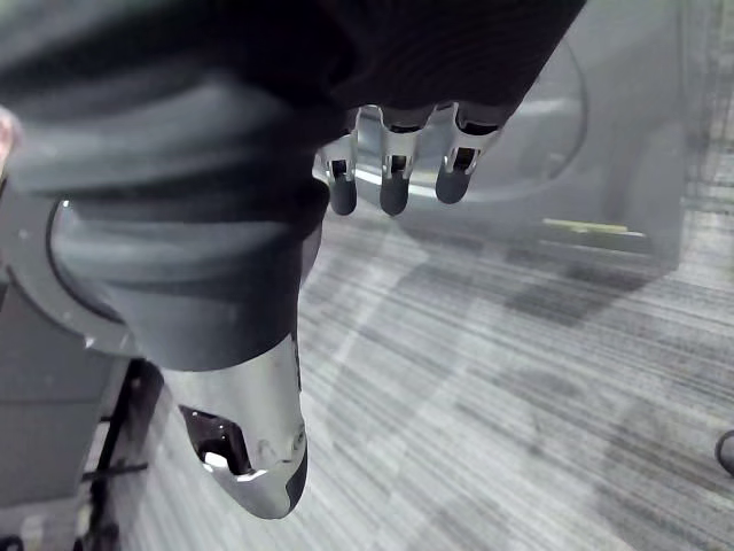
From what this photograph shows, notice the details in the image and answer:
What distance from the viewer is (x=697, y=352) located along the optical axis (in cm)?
45.8

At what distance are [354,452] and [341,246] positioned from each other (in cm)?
53.8

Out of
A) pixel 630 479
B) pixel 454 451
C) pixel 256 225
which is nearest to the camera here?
pixel 256 225

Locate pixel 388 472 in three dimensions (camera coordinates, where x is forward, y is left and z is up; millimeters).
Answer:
(741, -65, -395)

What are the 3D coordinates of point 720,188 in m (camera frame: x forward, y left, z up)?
(0.472, -0.507, 0.139)

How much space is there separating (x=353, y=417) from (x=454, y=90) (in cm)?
84.3

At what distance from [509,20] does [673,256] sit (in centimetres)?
59.3

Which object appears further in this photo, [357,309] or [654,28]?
[357,309]

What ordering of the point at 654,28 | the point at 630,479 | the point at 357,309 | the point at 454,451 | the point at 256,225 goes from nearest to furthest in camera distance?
the point at 256,225 < the point at 654,28 < the point at 630,479 < the point at 454,451 < the point at 357,309

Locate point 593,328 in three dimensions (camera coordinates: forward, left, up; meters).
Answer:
(0.543, -0.370, -0.064)

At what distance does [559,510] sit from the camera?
527mm

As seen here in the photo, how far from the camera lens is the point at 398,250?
0.84 m

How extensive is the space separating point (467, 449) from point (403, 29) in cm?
70.1

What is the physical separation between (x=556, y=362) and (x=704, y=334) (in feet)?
0.61

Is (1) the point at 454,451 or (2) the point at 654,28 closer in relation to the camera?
(2) the point at 654,28

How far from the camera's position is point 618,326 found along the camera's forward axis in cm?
52.3

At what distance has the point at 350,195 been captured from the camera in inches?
6.81

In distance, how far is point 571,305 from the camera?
569 mm

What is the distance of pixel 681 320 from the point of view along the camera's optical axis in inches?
18.73

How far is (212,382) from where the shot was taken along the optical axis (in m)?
0.06

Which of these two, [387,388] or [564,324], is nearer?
[564,324]

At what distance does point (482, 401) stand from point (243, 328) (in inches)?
25.85

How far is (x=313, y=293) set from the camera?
1.03 meters
